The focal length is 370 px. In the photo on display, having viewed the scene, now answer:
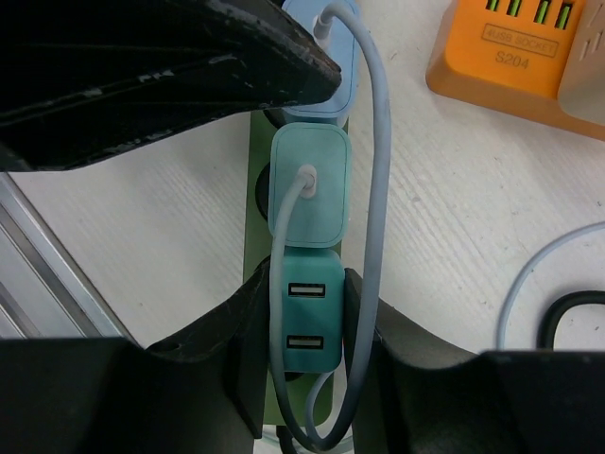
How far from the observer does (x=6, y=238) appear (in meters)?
0.210

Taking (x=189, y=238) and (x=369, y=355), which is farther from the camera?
(x=189, y=238)

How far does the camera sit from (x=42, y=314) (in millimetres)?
210

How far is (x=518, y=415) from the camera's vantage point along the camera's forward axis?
1.19 inches

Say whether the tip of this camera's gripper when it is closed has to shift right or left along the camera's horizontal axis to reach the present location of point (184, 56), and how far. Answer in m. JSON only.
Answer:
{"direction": "left", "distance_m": 0.025}

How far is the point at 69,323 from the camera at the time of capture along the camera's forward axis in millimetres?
210

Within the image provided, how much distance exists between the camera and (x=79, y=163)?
3.48 inches

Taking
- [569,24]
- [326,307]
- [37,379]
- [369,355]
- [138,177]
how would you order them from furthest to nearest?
[138,177], [569,24], [326,307], [369,355], [37,379]

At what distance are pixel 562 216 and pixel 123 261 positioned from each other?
0.790 ft

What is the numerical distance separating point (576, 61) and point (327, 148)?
113 mm

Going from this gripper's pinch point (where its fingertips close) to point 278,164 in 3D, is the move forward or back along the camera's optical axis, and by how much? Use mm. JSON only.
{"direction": "back", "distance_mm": 24}

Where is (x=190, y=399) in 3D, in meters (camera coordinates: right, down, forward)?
(-0.014, 0.020, 0.044)

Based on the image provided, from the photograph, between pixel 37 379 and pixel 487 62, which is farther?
pixel 487 62

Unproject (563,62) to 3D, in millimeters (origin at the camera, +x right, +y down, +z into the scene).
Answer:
(112, -75, 162)

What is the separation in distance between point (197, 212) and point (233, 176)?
0.029 metres

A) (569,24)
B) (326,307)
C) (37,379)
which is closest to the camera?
(37,379)

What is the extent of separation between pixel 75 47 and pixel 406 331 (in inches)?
3.46

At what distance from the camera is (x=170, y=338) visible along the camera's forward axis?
0.078 m

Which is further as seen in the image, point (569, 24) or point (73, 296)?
point (73, 296)

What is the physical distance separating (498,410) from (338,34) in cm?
12.1

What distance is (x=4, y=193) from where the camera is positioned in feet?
0.687

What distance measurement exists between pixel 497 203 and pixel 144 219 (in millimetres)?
193

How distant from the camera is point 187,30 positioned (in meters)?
0.071

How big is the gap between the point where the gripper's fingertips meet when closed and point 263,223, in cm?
3.5

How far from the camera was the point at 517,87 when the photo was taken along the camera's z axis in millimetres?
164

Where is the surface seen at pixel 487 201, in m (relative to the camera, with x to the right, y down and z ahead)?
(0.094, -0.016, 0.196)

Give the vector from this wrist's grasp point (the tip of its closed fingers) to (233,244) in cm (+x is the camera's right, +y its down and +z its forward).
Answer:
(-4.1, -1.2, 5.6)
